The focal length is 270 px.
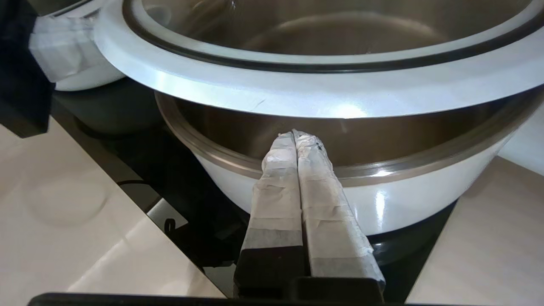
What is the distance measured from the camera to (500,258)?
21.4cm

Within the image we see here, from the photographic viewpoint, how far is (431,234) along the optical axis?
23.2cm

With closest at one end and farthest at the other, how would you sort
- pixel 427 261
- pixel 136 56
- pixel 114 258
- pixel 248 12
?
pixel 136 56 → pixel 427 261 → pixel 114 258 → pixel 248 12

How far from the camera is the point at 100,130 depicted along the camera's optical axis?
1.318 ft

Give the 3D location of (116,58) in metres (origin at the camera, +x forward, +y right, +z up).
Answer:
(0.147, -0.086, 0.053)

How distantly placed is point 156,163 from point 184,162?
3.8 centimetres

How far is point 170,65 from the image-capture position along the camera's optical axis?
0.433 feet

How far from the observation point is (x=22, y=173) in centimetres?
37.4

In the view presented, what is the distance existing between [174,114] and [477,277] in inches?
10.38

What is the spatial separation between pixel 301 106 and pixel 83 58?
163mm

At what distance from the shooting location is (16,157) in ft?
1.309

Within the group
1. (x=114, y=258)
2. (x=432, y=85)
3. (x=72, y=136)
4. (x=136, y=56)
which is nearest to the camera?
(x=432, y=85)

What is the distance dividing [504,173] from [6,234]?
0.537 m

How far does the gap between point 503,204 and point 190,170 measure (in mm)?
315

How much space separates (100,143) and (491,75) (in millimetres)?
432

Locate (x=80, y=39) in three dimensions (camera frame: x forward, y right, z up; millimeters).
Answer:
(174, -125, 74)

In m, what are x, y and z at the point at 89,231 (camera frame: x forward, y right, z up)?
(0.299, -0.205, -0.085)

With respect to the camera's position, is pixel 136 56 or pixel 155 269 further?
pixel 155 269

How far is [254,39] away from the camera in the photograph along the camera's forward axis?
1.151 ft

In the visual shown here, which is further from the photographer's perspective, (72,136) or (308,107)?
(72,136)

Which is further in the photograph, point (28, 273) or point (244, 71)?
point (28, 273)

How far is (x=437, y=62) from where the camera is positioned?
112 millimetres

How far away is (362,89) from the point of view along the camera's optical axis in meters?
0.109
